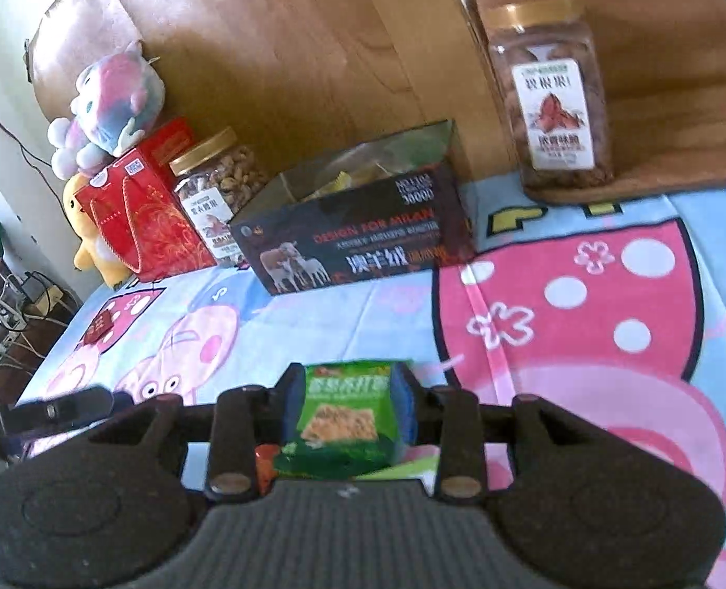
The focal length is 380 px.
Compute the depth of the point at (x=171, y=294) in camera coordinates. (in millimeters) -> 467 millimeters.
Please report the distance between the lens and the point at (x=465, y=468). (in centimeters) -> 6.3 centimeters.
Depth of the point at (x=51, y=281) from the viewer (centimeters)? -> 66.6 centimeters.
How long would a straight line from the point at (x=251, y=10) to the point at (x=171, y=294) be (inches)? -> 14.6 inches.
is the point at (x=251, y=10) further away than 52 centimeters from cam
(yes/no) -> No.
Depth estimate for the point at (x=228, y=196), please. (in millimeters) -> 395 millimeters.
